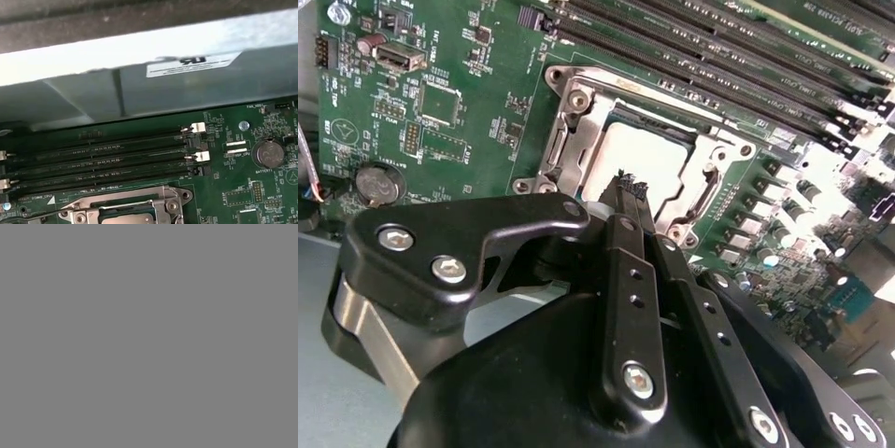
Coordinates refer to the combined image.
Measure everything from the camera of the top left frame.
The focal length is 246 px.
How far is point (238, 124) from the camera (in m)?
0.19
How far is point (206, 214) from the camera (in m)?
0.19
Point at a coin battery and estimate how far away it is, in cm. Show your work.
Position in the image: (268, 154)
Opposite edges: (254, 154), (284, 154)
Size in the image = 284 - 254 = 30 px
Physical size ≈ 2.3 cm
Distance from the camera = focal length * physical size / size in the image = 246 * 2.3 / 30 = 18.9 cm
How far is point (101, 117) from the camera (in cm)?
16.5
